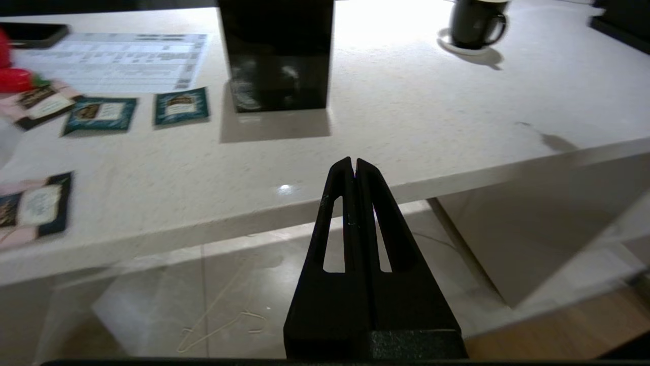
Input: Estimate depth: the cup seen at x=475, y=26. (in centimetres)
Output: 58.8 centimetres
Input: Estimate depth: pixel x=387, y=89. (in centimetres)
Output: 52.3 centimetres
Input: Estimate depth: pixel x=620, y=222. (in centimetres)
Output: 71.9 centimetres
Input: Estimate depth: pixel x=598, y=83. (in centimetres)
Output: 55.5 centimetres
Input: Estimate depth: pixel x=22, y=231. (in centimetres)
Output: 28.0 centimetres
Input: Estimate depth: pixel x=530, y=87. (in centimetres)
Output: 54.1 centimetres
